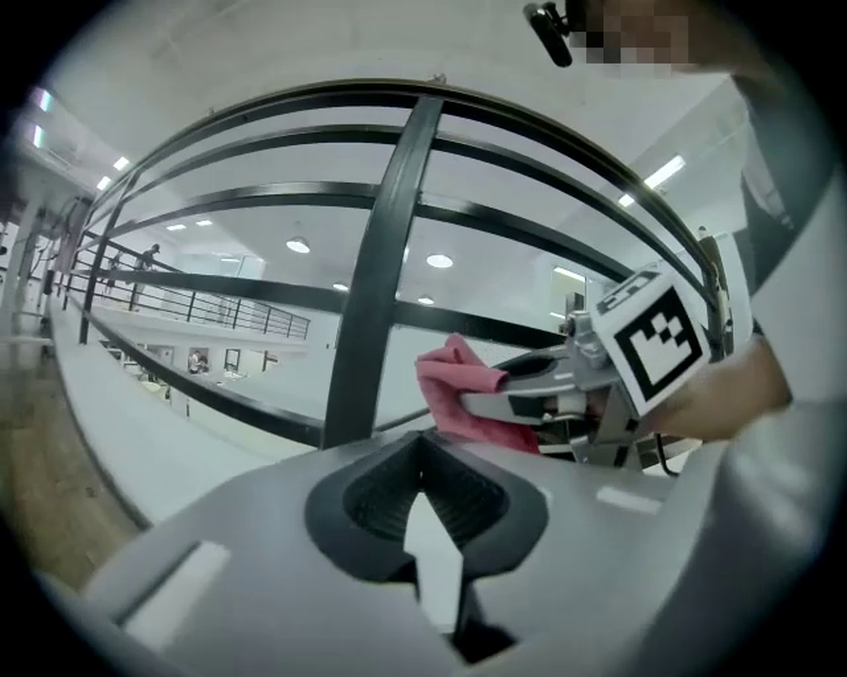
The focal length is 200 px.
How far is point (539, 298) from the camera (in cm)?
275.2
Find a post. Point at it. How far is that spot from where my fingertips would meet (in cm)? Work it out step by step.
Where the fingertips would meet: at (432, 429), depth ≈ 11.0 cm
Post: at (377, 266), depth ≈ 24.2 cm
Forward = object depth - fingertip depth = 24.2 - 11.0 = 13.2 cm
Right of the fingertips ≈ -6.0 cm
Down from the fingertips ≈ -14.4 cm
Straight-line distance = √(forward² + right² + down²) = √(13.2² + (-6.0)² + (-14.4)²) = 20.4 cm
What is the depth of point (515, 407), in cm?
14.3
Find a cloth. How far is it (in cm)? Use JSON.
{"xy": [458, 392], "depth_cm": 17.8}
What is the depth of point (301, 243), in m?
3.409
